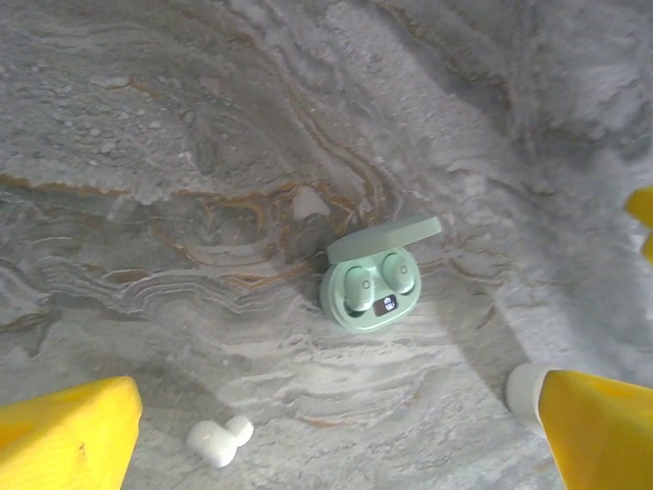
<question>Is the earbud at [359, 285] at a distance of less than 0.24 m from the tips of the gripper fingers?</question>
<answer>yes</answer>
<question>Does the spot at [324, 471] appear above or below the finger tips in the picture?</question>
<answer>below</answer>
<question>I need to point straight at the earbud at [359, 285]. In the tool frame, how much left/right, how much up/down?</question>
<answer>0.011 m right / 0.031 m down</answer>
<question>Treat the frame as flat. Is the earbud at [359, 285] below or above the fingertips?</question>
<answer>above</answer>
